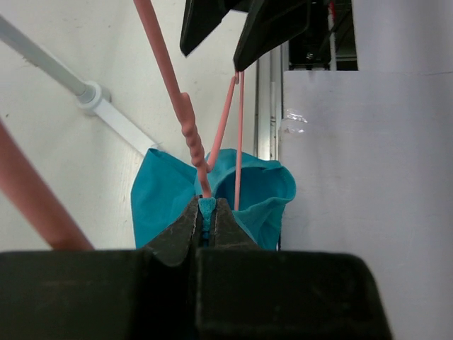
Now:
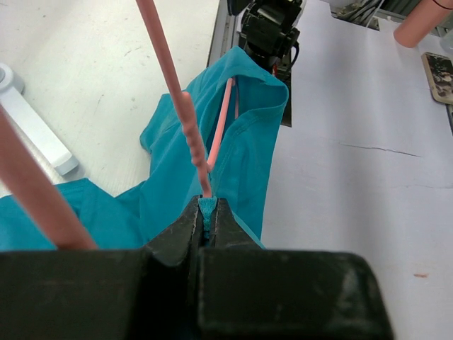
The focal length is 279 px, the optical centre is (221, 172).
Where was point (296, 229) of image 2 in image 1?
[372, 178]
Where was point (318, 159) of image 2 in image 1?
[394, 99]
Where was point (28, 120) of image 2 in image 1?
[120, 123]
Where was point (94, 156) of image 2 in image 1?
[174, 142]
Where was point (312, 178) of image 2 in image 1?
[387, 121]
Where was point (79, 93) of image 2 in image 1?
[151, 89]
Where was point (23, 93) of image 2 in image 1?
[110, 101]
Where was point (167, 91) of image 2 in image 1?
[224, 66]
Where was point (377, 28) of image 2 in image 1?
out of view
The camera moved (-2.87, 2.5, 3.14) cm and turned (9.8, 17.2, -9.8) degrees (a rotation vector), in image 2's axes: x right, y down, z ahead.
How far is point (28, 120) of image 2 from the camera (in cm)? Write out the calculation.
In image 1: (120, 123)
Lens distortion: small
Without the rotation = (120, 123) rotated by (-9.8, -17.2, 9.8) degrees = (22, 141)
Shift in y = 141 - 120 = 21 px
Pixels from centre = 141 - 172 = -31 px
Depth = (focal length × move down - pixels from centre × move ahead) / shift = (279 × 2.5 - (-31) × 3.14) / 21 = (697.5 - (-97.34)) / 21 = 794.84 / 21 = 37.8 cm
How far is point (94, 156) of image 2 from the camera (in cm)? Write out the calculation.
In image 1: (174, 142)
Lens distortion: small
Without the rotation = (174, 142) rotated by (-9.8, -17.2, 9.8) degrees = (84, 173)
Shift in y = 173 - 156 = 17 px
Pixels from centre = 173 - 172 = 1 px
Depth = (focal length × move down - pixels from centre × move ahead) / shift = (279 × 2.5 - 1 × 3.14) / 17 = (697.5 - 3.14) / 17 = 694.36 / 17 = 40.8 cm
